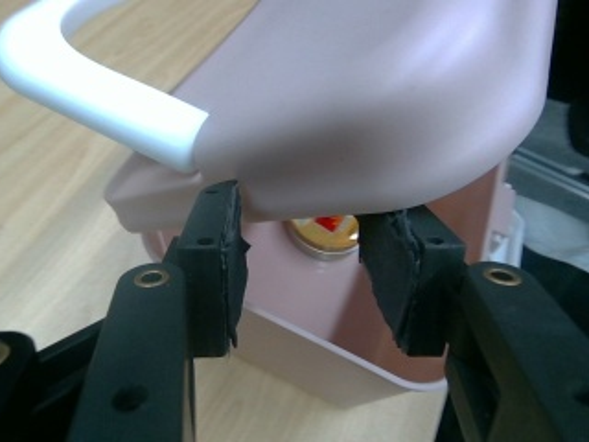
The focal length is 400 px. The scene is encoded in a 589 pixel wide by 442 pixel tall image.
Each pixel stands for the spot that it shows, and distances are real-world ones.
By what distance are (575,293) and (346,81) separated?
301mm

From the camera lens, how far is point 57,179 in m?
0.331

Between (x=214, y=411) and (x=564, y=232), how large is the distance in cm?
33.6

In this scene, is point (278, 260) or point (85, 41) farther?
point (85, 41)

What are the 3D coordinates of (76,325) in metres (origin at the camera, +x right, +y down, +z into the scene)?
(-0.156, 0.074, 0.276)

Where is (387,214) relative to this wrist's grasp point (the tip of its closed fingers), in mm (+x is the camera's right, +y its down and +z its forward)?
(23, 3, -12)

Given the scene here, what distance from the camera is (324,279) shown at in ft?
1.030

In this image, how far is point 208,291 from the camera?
79mm

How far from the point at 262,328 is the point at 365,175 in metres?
0.120

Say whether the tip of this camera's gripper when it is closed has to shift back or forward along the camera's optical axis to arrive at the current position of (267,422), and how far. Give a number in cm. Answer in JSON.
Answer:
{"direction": "forward", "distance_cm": 15.6}

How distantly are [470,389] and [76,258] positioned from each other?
0.303m

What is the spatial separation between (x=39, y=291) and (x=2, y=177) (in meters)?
0.115

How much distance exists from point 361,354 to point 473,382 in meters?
0.225

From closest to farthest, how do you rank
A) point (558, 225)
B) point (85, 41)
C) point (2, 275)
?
point (2, 275) < point (558, 225) < point (85, 41)

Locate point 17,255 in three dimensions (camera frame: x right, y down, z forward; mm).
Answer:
(-213, 26, 293)

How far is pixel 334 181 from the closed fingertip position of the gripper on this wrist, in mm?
18

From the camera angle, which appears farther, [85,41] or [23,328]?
[85,41]

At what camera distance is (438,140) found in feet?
0.277

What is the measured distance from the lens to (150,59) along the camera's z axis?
1.375 ft

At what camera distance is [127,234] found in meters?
0.316

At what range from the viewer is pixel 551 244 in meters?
0.358

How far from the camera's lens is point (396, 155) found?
0.086 m

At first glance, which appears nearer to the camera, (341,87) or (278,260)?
(341,87)

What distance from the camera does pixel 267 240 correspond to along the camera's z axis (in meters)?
0.323

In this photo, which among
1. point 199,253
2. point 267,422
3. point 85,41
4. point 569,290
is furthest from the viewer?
point 85,41

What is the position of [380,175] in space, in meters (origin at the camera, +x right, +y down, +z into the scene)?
(0.019, -0.010, 0.089)

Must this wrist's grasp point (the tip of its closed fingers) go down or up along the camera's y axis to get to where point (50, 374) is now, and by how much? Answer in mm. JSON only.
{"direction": "down", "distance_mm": 29}
